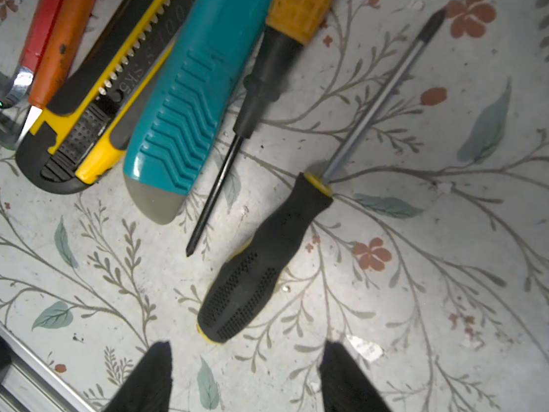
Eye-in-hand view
**Question:** What's the range from the camera to point <315, 165>? [cm]
**Answer:** 14.8

**Question:** Which lies at the greater depth: point <243, 369> or point <442, 14>?
**Answer:** point <243, 369>

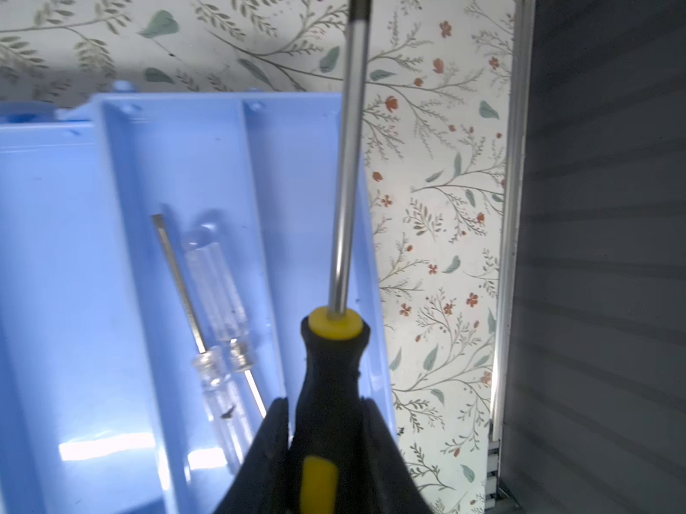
**Question:** What's the range from the camera to point <482, 468>? [cm]
**Answer:** 38.3

**Question:** Which lies at the greater depth: point <116, 176> or point <660, 490>?
**Answer:** point <660, 490>

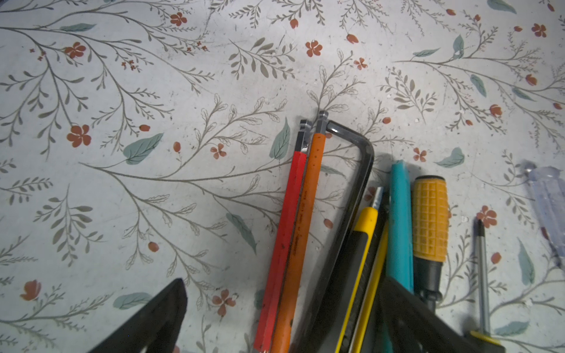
**Question:** What's the range from the camera to point <250, 333>? [cm]
**Answer:** 13.7

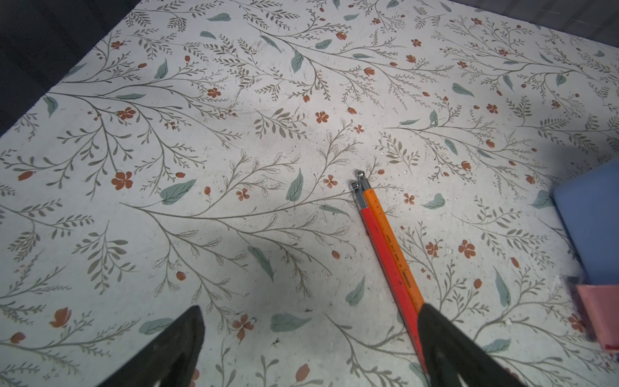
**Question:** What's the range from the camera to point <343, 241>? [cm]
**Answer:** 20.1

